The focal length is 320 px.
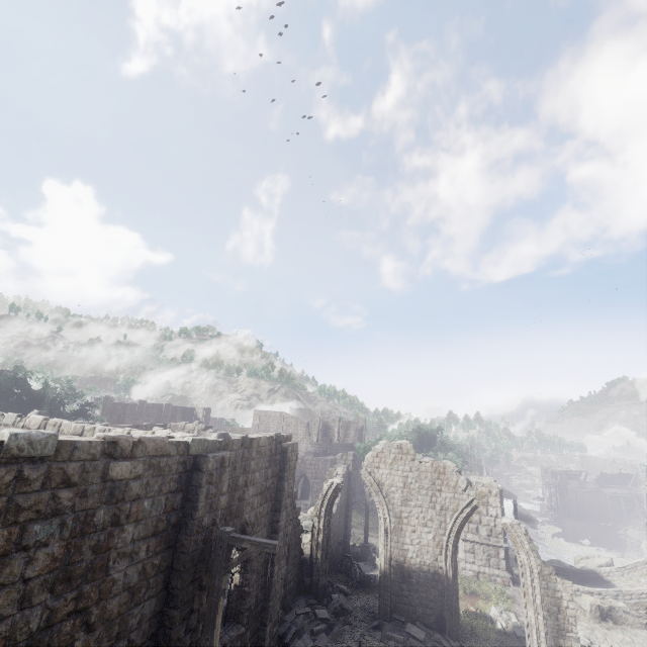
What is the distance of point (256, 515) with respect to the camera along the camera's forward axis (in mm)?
11453

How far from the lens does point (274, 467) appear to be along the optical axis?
12.9 metres

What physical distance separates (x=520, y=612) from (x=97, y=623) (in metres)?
22.1

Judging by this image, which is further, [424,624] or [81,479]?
[424,624]

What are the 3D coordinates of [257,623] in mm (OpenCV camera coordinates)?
(-2340, 10590, 11430)

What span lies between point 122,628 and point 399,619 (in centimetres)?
1236

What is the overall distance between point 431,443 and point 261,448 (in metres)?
49.3

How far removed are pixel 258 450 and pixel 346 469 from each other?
15.6m

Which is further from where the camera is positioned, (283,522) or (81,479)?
(283,522)

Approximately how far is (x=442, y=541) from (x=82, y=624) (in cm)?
1392

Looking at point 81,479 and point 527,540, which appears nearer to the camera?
point 81,479

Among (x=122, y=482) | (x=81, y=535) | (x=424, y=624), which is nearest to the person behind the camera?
(x=81, y=535)

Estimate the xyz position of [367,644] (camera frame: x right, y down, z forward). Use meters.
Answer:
(1.73, 12.60, 12.70)

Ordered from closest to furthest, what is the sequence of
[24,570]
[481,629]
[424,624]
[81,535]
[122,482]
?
[24,570]
[81,535]
[122,482]
[424,624]
[481,629]

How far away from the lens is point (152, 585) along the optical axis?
709 centimetres

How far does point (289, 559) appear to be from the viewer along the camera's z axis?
14289 millimetres

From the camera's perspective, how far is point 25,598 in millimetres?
4887

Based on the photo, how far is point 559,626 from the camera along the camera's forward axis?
12.7 meters

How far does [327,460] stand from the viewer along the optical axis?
1497 inches

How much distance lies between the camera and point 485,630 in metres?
15.3

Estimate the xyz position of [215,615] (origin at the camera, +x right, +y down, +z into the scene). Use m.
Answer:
(-2.43, 6.59, 7.31)

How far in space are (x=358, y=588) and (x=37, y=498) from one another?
1851 cm

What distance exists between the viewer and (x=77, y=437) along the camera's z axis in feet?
19.7
